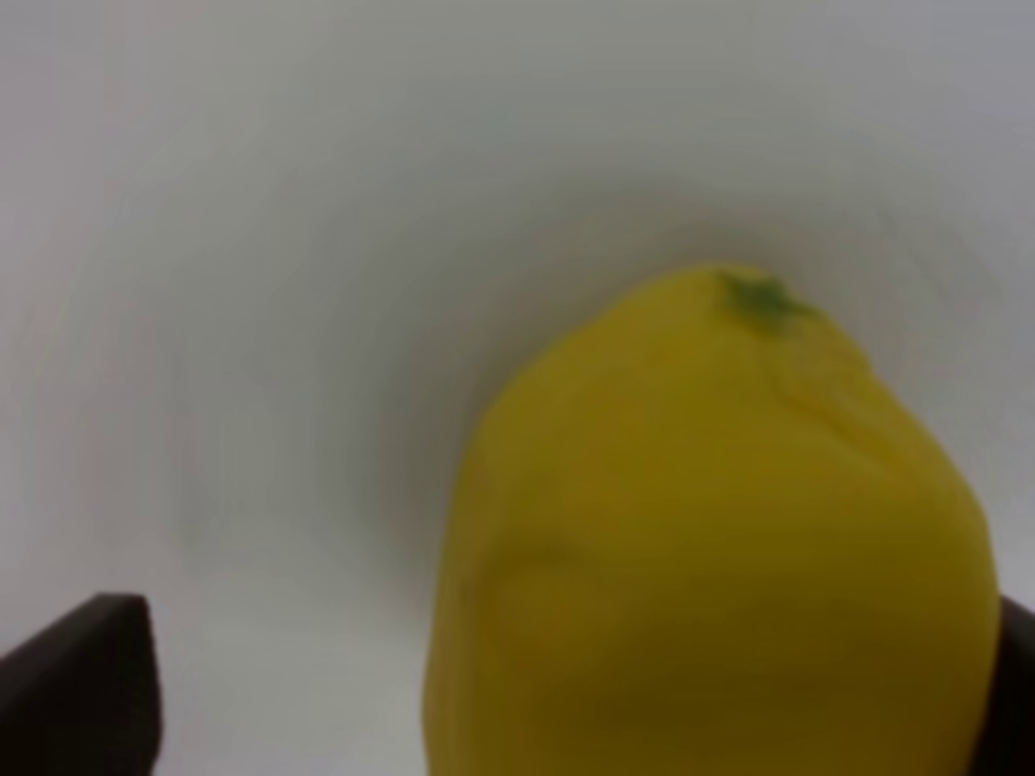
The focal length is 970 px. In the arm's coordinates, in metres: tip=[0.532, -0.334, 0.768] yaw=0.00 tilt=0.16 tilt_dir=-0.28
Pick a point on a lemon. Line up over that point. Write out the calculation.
Lemon: pixel (717, 558)
Going straight down, the gripper lands at: (518, 521)
Gap right in the image ≈ 0.009 m
Gap up in the image ≈ 0.029 m (measured parallel to the ground, though from here the point appears below the landing spot)
Image right, in the arm's axes = (cos(yaw), sin(yaw)) = (cos(0.00), sin(0.00)) = (1.000, 0.000)
Image up, in the arm's axes = (-sin(yaw), cos(yaw)) = (0.000, 1.000)
Move = gap right × image right + gap up × image up = 0.009 × (1.000, 0.000) + 0.029 × (0.000, 1.000) = (0.009, 0.029) m
Target = tip + move = (0.532, -0.334) + (0.009, 0.029) = (0.541, -0.305) m
Distance to move = √(0.009² + 0.029²) = 0.030 m
Already lined up (within 0.02 m)? 0.030 ≥ 0.02, so no
